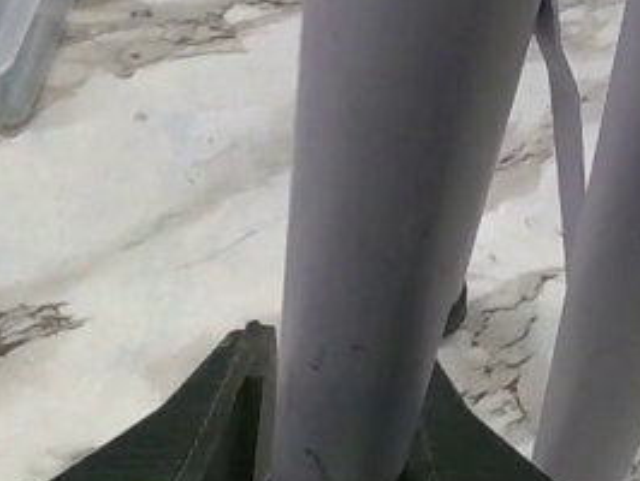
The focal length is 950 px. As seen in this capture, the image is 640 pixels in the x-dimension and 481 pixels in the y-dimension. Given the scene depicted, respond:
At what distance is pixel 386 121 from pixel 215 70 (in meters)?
0.29

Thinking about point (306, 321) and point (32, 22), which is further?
point (32, 22)

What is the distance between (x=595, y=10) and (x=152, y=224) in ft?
0.61

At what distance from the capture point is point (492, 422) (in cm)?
27.9

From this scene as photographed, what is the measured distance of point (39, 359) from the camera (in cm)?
29.7

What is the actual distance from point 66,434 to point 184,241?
72mm

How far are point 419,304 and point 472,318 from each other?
22.1 cm

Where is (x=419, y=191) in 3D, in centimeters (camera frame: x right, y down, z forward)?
(0.8, -0.4, 7.2)

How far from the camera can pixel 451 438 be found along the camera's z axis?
9.7 cm

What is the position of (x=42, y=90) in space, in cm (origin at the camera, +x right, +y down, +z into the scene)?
(-10.2, -5.5, 35.3)

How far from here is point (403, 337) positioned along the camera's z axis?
0.275 feet

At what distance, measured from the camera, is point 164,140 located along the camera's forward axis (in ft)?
1.11

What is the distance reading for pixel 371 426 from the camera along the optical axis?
0.09 meters

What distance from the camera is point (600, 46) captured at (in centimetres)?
35.1

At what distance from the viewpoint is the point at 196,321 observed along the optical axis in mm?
301

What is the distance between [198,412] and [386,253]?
1.58 inches

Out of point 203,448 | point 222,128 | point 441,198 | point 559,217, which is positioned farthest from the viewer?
point 222,128

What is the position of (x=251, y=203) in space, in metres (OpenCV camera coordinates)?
(-0.023, -0.013, 0.323)

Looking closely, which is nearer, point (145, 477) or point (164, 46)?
point (145, 477)

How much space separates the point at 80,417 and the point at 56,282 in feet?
0.16

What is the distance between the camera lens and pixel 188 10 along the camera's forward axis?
0.37 meters

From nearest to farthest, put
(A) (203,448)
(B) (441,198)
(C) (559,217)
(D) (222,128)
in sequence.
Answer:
1. (B) (441,198)
2. (A) (203,448)
3. (C) (559,217)
4. (D) (222,128)

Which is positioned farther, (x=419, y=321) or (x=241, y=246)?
(x=241, y=246)
